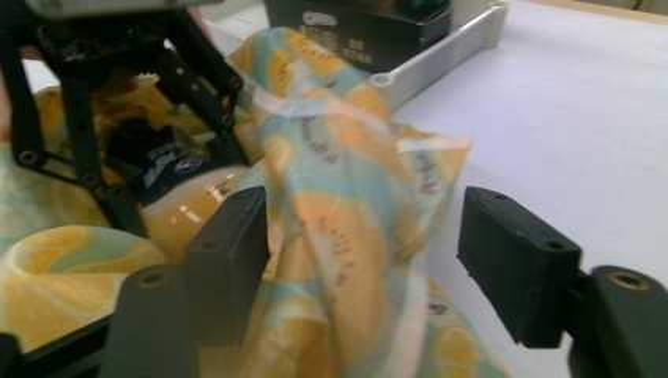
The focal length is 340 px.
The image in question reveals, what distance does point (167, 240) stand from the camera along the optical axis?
0.162 m

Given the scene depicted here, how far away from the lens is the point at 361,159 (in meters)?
0.130

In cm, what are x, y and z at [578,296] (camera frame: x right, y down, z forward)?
(4.7, 2.1, 6.5)

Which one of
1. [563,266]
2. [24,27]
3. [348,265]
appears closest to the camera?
[563,266]

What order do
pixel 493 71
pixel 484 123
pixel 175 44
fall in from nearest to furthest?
pixel 175 44 < pixel 484 123 < pixel 493 71

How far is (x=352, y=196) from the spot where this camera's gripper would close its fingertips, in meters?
0.009

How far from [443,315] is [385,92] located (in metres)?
0.158

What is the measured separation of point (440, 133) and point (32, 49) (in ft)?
0.759

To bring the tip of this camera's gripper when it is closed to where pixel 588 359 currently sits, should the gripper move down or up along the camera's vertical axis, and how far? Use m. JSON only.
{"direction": "down", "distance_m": 0.025}

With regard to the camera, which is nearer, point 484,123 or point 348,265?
point 348,265

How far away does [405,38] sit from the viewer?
0.866ft

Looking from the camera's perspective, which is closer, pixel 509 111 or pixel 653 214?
pixel 653 214

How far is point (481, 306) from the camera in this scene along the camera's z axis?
0.163 metres

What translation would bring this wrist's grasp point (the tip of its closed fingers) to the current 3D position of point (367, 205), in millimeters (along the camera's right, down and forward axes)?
(3, -1, 8)

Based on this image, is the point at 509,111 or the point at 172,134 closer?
the point at 172,134

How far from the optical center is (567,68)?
0.291 meters

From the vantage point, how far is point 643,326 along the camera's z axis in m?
0.051

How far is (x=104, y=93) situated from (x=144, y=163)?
0.148ft

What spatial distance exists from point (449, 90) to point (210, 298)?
0.268 meters

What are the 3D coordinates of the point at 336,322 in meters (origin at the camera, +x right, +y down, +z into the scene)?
(0.001, 0.041, 0.104)

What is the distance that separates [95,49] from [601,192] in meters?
0.273

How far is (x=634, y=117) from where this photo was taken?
0.241 m

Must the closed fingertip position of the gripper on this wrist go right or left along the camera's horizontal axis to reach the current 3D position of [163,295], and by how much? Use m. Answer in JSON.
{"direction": "left", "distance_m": 0.038}

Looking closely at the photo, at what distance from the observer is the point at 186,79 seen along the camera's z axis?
174 millimetres

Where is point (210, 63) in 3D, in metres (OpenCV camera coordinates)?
(-0.066, -0.067, 0.182)

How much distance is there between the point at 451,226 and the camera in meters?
0.195

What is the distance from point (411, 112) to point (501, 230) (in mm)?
204
